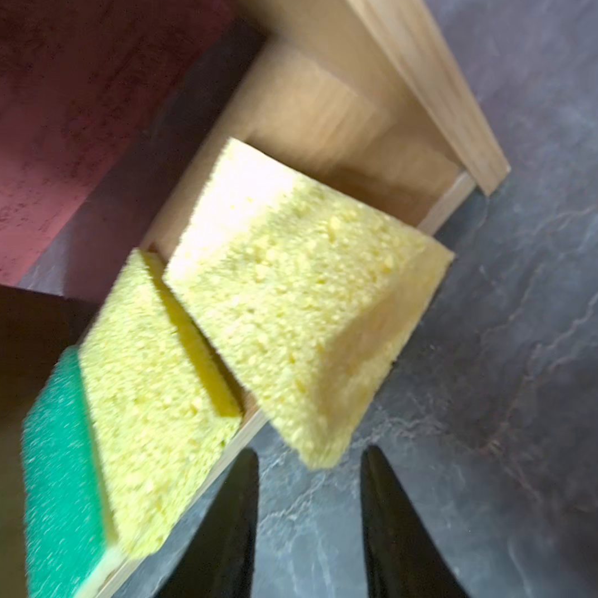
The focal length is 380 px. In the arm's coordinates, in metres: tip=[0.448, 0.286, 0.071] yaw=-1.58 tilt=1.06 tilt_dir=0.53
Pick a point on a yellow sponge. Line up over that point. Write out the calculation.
Yellow sponge: at (304, 280)
Where the gripper would land: (401, 453)
Offset right in the image ≈ -0.010 m
Offset up in the image ≈ 0.052 m
Image right, in the arm's axes = (cos(yaw), sin(yaw)) = (cos(-1.58), sin(-1.58)) = (-0.009, -1.000)
Image up, in the arm's axes = (-sin(yaw), cos(yaw)) = (1.000, -0.009)
Move = offset right · image right + offset up · image up = -0.010 · (-0.009, -1.000) + 0.052 · (1.000, -0.009) = (0.052, 0.010) m
New position = tip + move = (0.448, 0.286) + (0.052, 0.010) = (0.500, 0.296) m
Distance to move = √(0.052² + 0.010²) = 0.053 m
Lined up already (within 0.02 m)? 0.053 ≥ 0.02, so no
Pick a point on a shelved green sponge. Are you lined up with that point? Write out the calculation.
Shelved green sponge: at (73, 554)
Where the gripper would land: (401, 453)
Offset right in the image ≈ -0.149 m
Offset up in the image ≈ -0.044 m
Image right, in the arm's axes = (cos(yaw), sin(yaw)) = (cos(-1.58), sin(-1.58)) = (-0.009, -1.000)
Image up, in the arm's axes = (-sin(yaw), cos(yaw)) = (1.000, -0.009)
Move = offset right · image right + offset up · image up = -0.149 · (-0.009, -1.000) + (-0.044) · (1.000, -0.009) = (-0.043, 0.149) m
New position = tip + move = (0.448, 0.286) + (-0.043, 0.149) = (0.405, 0.435) m
Distance to move = √((-0.043)² + 0.149²) = 0.155 m
Lined up (within 0.02 m)? 0.155 ≥ 0.02, so no
